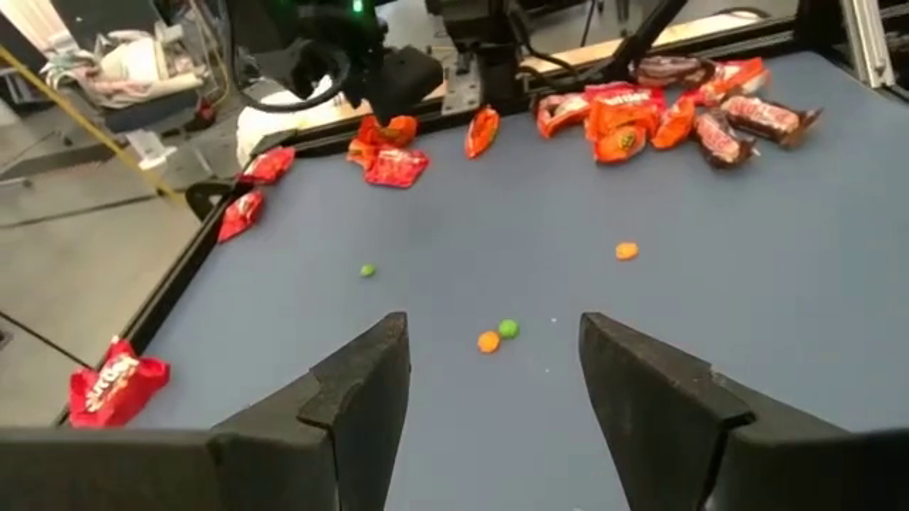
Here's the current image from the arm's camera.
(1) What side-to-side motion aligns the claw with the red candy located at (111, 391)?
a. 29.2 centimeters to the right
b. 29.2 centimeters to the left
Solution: b.
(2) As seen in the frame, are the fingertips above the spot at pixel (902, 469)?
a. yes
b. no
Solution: a.
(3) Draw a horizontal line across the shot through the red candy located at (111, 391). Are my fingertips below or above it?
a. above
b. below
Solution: a.
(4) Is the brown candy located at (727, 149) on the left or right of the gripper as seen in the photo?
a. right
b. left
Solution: a.
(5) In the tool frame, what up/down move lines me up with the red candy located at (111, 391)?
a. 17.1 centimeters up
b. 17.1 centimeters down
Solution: b.
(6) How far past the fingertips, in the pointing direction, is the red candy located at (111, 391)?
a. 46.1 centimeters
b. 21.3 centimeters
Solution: b.
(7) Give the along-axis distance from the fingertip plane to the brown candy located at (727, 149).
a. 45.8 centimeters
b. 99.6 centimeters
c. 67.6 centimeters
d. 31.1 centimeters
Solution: d.
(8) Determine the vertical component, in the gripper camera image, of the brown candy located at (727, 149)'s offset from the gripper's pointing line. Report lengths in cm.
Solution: 1.0 centimeters up
